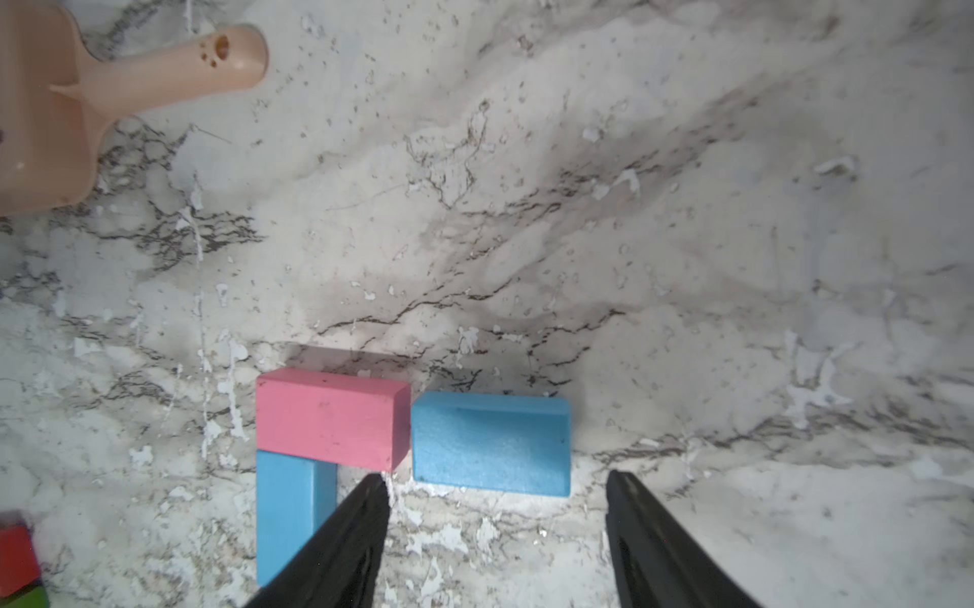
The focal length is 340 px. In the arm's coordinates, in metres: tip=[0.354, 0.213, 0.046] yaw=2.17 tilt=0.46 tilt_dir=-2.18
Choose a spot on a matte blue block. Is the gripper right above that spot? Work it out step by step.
Matte blue block: pixel (492, 442)
Going straight down, the gripper lands at: (501, 460)
Error right in the picture ≈ -0.003 m
Error up in the picture ≈ 0.006 m
Picture right, in the arm's axes = (cos(yaw), sin(yaw)) = (cos(2.17), sin(2.17)) = (-0.564, 0.826)
Picture up, in the arm's axes = (-sin(yaw), cos(yaw)) = (-0.826, -0.564)
Move = error right · picture right + error up · picture up = -0.003 · (-0.564, 0.826) + 0.006 · (-0.826, -0.564) = (-0.003, -0.006) m
Goal = tip + move = (0.354, 0.213) + (-0.003, -0.006) = (0.351, 0.207) m
Distance to move = √((-0.003)² + (-0.006)²) = 0.007 m
Lined up (within 0.02 m)? 0.007 < 0.02, so yes
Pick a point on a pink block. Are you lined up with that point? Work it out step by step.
Pink block: pixel (336, 419)
Going straight down, the gripper lands at: (501, 460)
Error right in the picture ≈ -0.064 m
Error up in the picture ≈ 0.007 m
Picture right, in the arm's axes = (cos(yaw), sin(yaw)) = (cos(2.17), sin(2.17)) = (-0.564, 0.826)
Picture up, in the arm's axes = (-sin(yaw), cos(yaw)) = (-0.826, -0.564)
Move = error right · picture right + error up · picture up = -0.064 · (-0.564, 0.826) + 0.007 · (-0.826, -0.564) = (0.030, -0.057) m
Goal = tip + move = (0.354, 0.213) + (0.030, -0.057) = (0.384, 0.156) m
Distance to move = √(0.030² + (-0.057)²) = 0.064 m
Lined up (within 0.02 m)? 0.064 ≥ 0.02, so no
